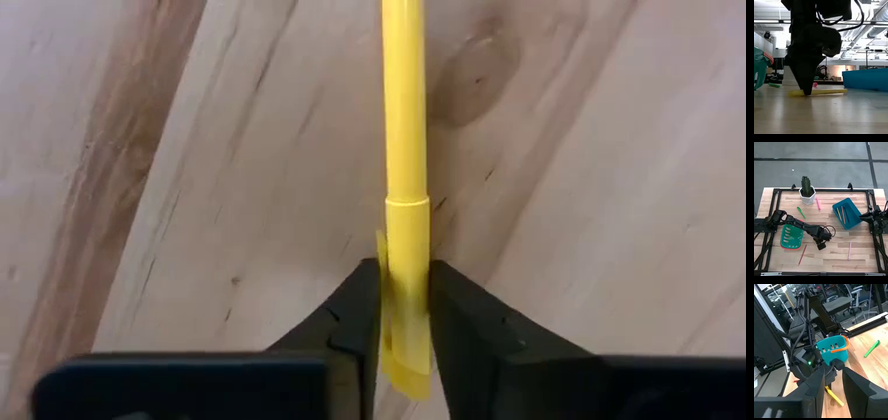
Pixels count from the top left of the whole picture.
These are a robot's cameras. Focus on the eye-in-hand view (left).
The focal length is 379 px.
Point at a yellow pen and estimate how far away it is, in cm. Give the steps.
Pixel: (403, 140)
Endpoints: (386, 200), (429, 200)
Apparent span = 429 − 386 = 43 px
Physical span ≈ 1.1 cm
Distance from the camera = focal length × physical span / apparent span = 379 × 1.1 / 43 = 9.7 cm
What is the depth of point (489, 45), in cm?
9.4
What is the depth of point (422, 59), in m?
0.085
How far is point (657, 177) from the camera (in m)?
0.108
